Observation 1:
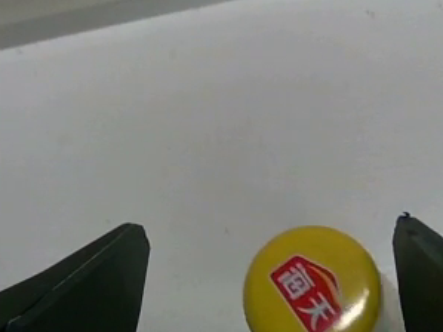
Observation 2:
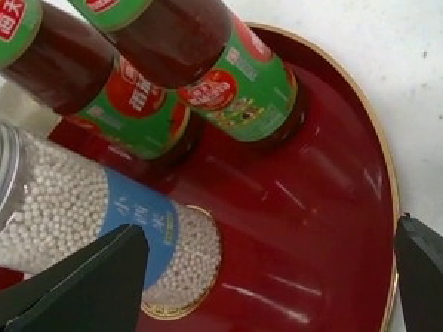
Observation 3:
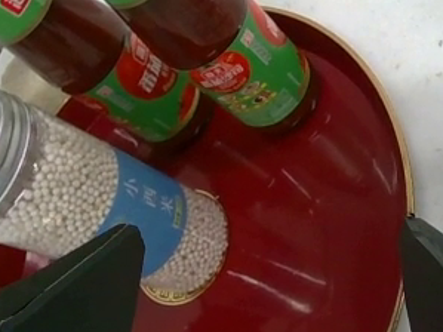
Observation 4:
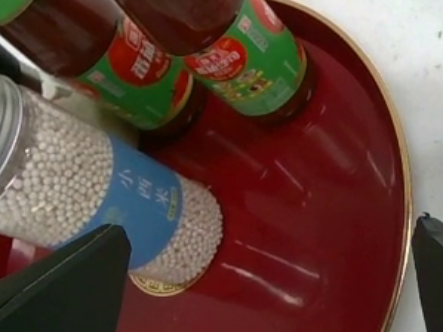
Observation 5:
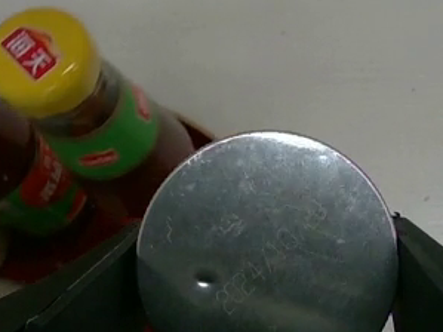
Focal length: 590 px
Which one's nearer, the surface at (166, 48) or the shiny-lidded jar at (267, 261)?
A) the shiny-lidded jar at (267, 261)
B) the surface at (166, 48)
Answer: A)
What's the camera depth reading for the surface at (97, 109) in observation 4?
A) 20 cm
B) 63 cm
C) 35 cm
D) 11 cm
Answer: C)
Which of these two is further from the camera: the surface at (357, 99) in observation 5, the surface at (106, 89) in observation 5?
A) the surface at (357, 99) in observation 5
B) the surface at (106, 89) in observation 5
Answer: A)
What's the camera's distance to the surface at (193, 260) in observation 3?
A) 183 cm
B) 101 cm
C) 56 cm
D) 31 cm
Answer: D)
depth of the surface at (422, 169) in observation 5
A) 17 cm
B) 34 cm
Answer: B)
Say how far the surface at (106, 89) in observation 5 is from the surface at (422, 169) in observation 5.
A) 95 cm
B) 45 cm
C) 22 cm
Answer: C)
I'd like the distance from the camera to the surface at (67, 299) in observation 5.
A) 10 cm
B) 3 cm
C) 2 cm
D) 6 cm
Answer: A)
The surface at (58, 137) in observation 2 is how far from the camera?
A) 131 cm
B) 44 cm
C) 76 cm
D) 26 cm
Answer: B)
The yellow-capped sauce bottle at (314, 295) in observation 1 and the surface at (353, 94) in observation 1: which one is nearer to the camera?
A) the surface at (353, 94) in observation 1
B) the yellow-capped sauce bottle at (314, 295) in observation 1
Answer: B)
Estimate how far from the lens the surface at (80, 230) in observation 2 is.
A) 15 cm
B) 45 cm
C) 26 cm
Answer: C)
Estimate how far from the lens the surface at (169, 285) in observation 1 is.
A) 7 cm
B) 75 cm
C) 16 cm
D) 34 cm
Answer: D)
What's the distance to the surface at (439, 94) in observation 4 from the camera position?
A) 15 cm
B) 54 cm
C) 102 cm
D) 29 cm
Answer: D)
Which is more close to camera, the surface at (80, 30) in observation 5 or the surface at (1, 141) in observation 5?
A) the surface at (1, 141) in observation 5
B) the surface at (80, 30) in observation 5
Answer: B)
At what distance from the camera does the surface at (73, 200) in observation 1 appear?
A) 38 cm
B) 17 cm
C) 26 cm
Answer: A)
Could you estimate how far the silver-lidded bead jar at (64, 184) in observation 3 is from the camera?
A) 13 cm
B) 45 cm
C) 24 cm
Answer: C)
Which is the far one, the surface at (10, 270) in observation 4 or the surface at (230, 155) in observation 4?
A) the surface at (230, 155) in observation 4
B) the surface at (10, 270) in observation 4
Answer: B)
